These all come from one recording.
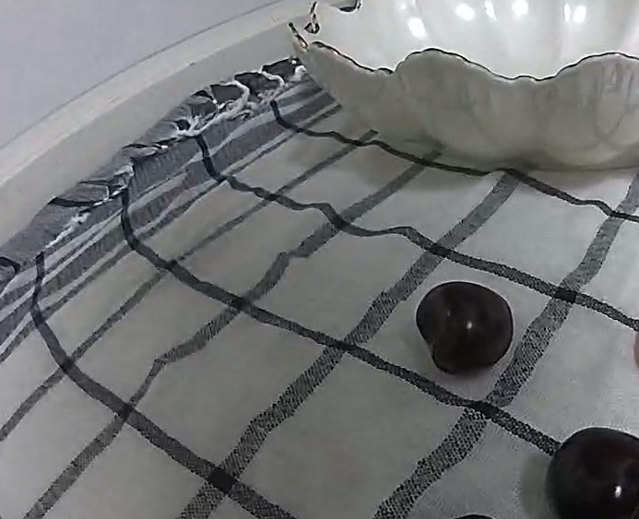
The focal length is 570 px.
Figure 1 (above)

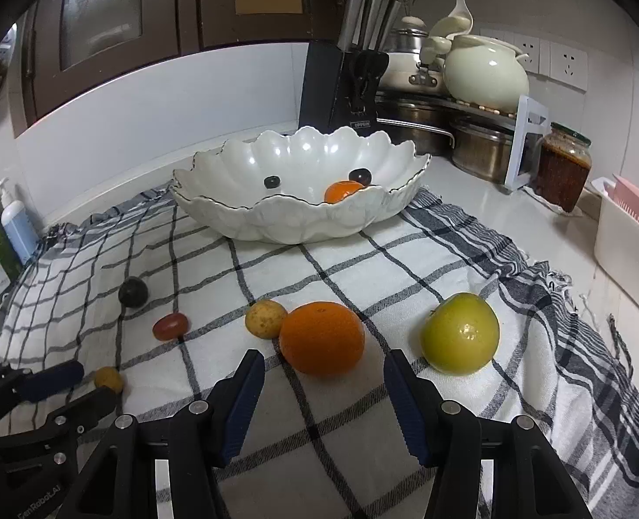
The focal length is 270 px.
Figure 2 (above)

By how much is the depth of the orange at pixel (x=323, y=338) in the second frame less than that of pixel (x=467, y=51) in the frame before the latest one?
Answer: 244 millimetres
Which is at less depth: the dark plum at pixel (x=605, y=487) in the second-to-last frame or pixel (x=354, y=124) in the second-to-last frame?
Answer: The dark plum at pixel (x=605, y=487) in the second-to-last frame
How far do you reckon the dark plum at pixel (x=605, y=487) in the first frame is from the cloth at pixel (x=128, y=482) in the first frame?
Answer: 139 millimetres
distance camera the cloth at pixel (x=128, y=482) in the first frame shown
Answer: 163 millimetres
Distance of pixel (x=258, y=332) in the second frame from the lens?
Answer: 161 millimetres
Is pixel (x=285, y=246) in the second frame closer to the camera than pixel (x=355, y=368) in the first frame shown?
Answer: No
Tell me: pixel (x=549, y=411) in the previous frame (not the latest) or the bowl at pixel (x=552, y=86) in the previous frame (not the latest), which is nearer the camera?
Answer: Pixel (x=549, y=411) in the previous frame (not the latest)
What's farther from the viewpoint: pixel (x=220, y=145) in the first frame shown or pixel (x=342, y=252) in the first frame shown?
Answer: Pixel (x=220, y=145) in the first frame shown
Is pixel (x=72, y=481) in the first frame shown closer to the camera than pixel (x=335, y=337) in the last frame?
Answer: No
